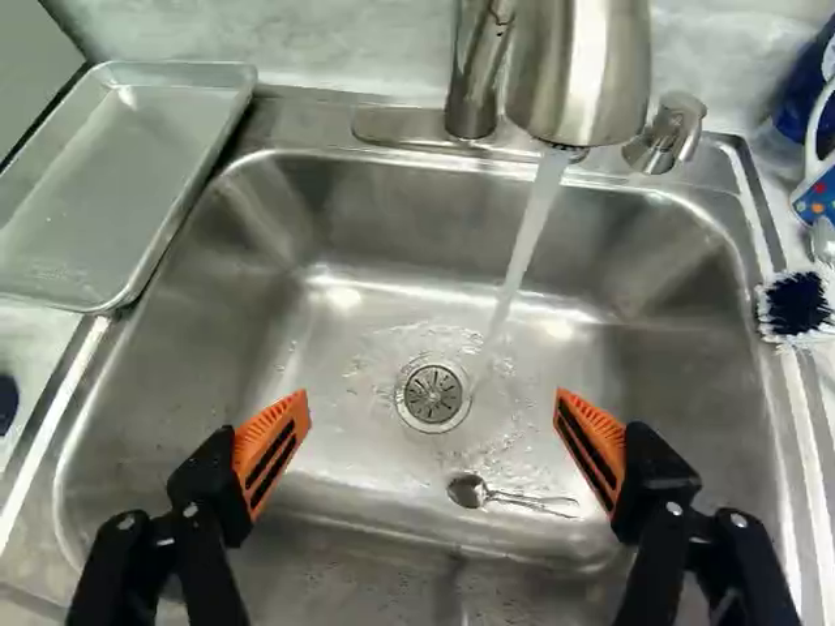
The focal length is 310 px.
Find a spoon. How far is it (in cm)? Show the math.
Location: (467, 489)
Edges: (448, 485), (576, 517)
Span in the image = √((576 - 448)² + (517 - 485)²) = 132 px
Physical span ≈ 16.3 cm
Depth = focal length · physical span / span in the image = 310 · 16.3 / 132 = 38.3 cm
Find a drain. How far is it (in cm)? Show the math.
Location: (433, 403)
Edges: (395, 397), (467, 397)
Span in the image = 467 - 395 = 72 px
Physical span ≈ 10.4 cm
Depth = focal length · physical span / span in the image = 310 · 10.4 / 72 = 44.8 cm
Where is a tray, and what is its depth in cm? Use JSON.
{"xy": [99, 189], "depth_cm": 31.6}
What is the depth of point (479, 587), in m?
0.347
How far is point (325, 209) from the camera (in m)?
0.394
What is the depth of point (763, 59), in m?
0.290
